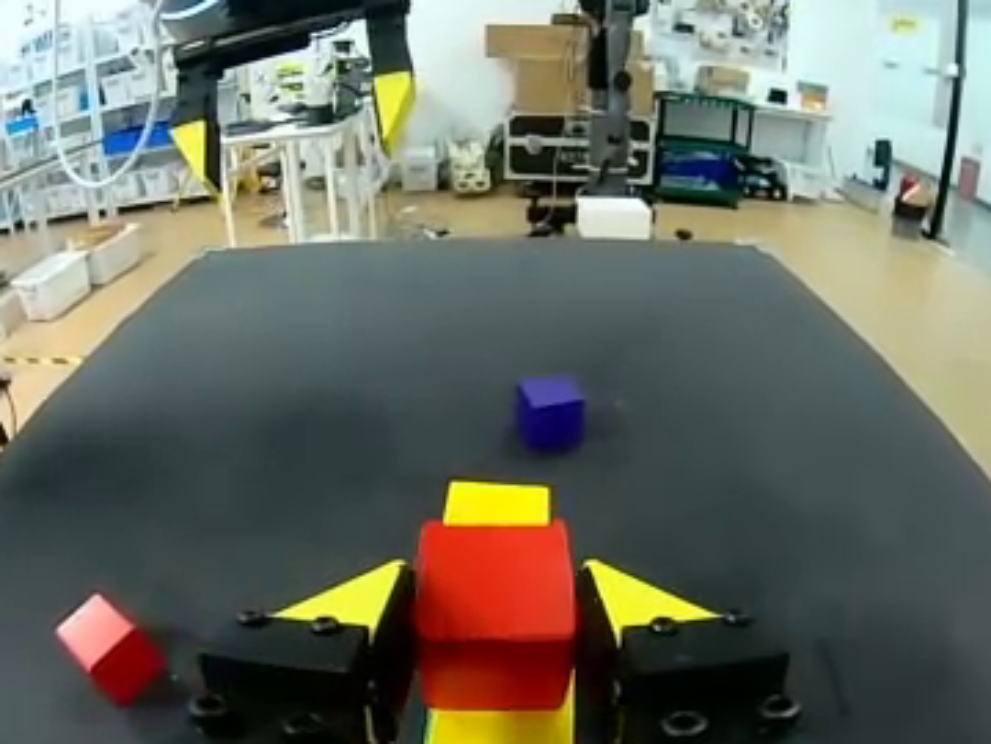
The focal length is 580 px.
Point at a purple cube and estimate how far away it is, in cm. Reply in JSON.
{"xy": [549, 403], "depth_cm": 31.7}
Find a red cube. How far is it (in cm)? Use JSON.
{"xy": [494, 599], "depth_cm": 9.7}
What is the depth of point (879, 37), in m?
3.66
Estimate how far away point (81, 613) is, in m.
0.17
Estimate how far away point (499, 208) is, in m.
3.56
